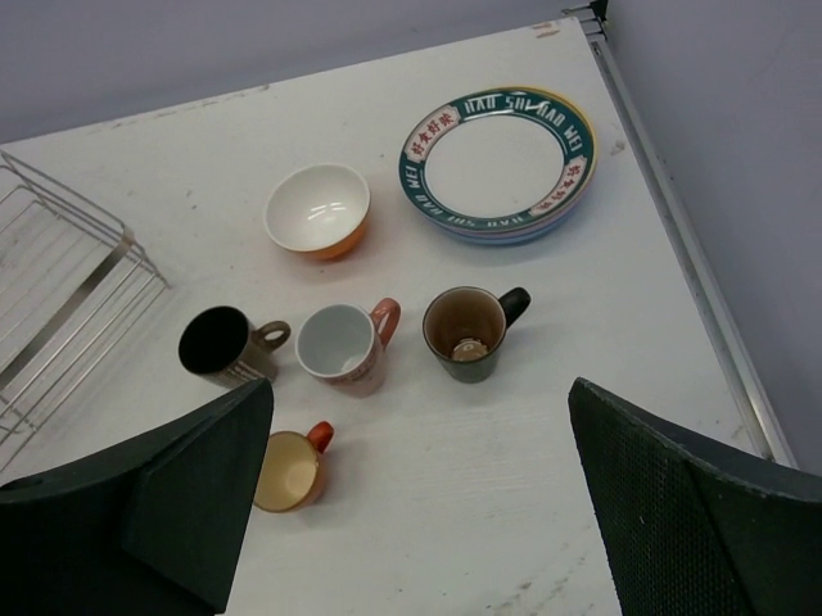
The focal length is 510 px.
Along the image's horizontal, which way should someone push the orange mug @ column 292, row 474 to move it toward the dark mug @ column 466, row 321, right or left?
Answer: right
Does the orange mug @ column 292, row 474 sit sideways between the dark mug @ column 466, row 321 and the image's right edge?
Answer: no
